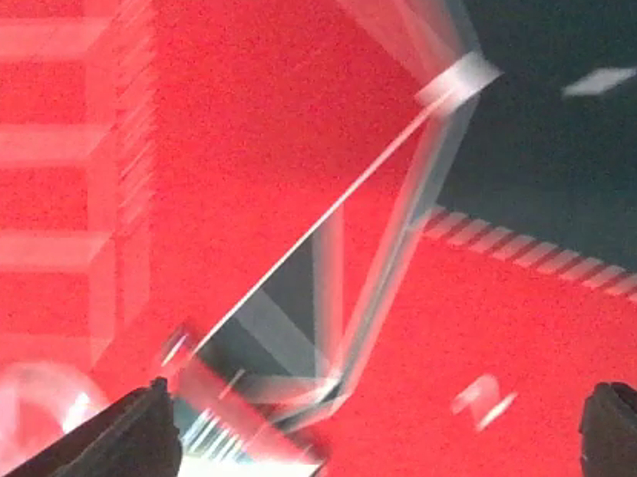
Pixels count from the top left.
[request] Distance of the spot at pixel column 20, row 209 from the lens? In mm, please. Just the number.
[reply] 221
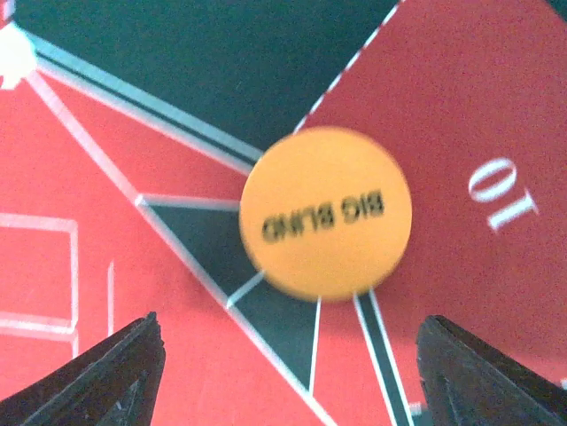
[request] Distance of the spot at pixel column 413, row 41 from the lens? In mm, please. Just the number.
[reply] 95
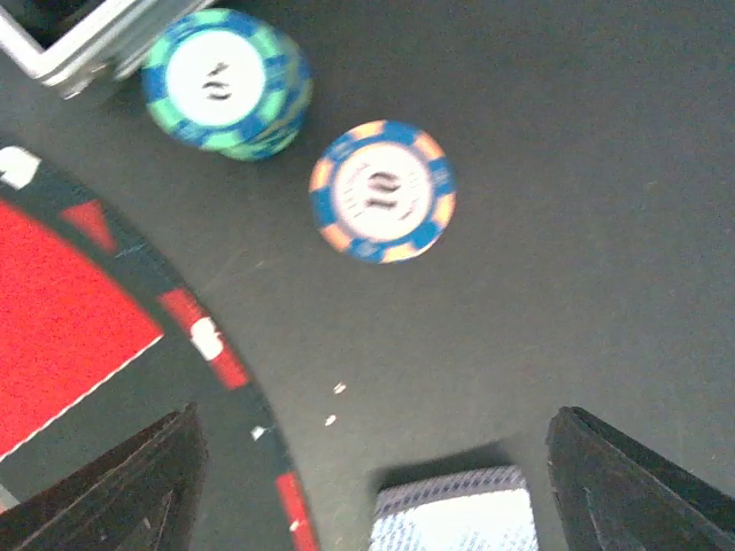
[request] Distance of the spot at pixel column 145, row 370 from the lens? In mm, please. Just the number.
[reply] 176
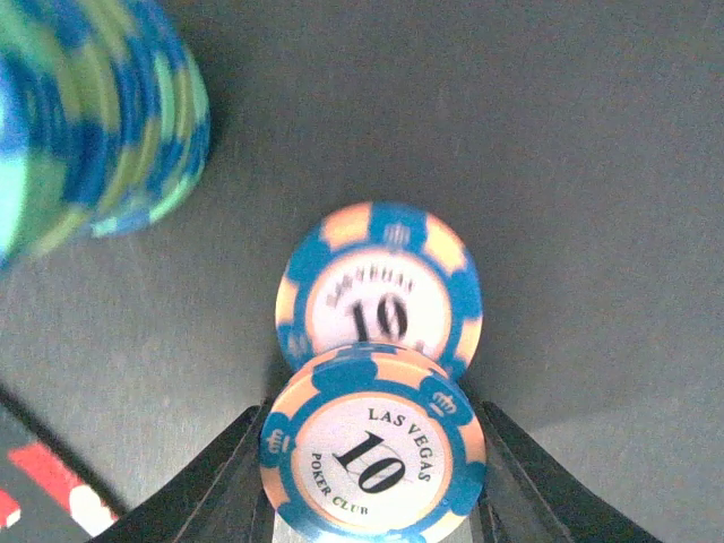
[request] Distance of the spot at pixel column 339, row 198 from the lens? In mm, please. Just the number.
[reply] 86
